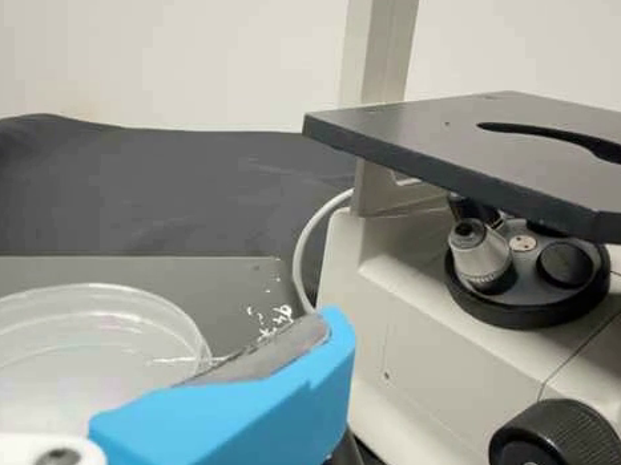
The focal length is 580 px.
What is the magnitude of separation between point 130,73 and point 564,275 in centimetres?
81.6

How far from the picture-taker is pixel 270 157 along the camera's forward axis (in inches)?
31.22

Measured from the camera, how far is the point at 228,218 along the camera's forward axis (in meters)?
0.613

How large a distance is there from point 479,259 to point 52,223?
460 mm

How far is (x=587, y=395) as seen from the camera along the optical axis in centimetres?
23.4

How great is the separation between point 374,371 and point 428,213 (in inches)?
3.79

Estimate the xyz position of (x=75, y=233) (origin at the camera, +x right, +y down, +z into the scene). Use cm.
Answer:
(-23.2, 0.1, 55.7)

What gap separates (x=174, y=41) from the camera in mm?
903

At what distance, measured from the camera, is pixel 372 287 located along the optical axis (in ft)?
1.044

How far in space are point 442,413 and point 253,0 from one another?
2.472 feet

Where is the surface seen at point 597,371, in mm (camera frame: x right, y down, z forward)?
(114, 56, 242)

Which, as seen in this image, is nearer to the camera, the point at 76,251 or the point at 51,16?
the point at 76,251

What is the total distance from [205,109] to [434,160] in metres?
0.765

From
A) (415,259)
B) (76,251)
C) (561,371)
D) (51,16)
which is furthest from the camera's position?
(51,16)

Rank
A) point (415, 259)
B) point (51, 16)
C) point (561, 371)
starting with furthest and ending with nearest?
point (51, 16) > point (415, 259) > point (561, 371)

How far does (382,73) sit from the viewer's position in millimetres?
363

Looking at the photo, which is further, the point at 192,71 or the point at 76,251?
the point at 192,71

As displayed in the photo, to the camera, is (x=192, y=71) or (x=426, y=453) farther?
(x=192, y=71)

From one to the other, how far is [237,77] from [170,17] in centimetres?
13.3

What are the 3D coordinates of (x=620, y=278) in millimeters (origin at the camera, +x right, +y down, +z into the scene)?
(142, 21, 281)

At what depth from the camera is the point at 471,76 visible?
91.0 centimetres

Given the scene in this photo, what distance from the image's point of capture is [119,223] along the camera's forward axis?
0.582m

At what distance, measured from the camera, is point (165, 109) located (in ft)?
3.103
